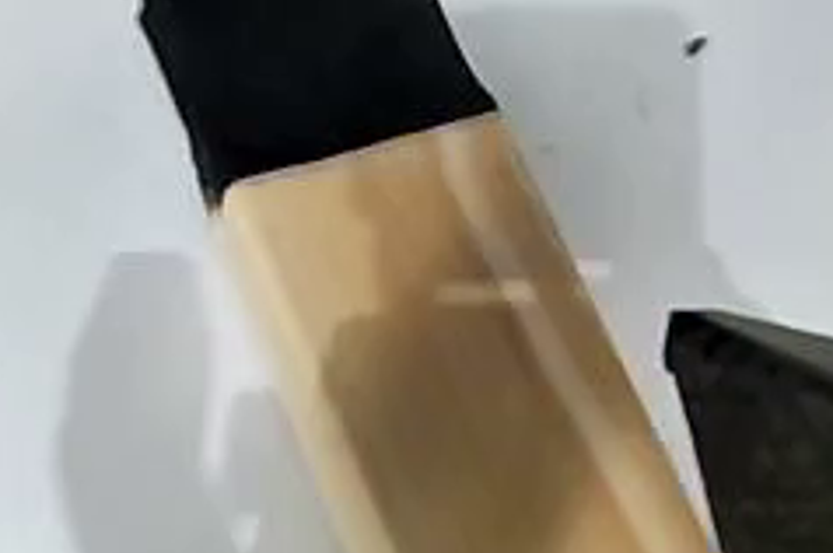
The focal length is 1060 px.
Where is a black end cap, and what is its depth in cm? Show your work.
Location: (295, 50)
Endpoints: (165, 90), (438, 2)
Apparent size = √((438 - 165)² + (90 - 2)²) = 287 px
Real size ≈ 4.1 cm
Distance = focal length · real size / apparent size = 1060 · 4.1 / 287 = 15.1 cm
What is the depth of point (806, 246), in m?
0.150
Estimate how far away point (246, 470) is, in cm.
13.8
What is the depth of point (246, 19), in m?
0.149
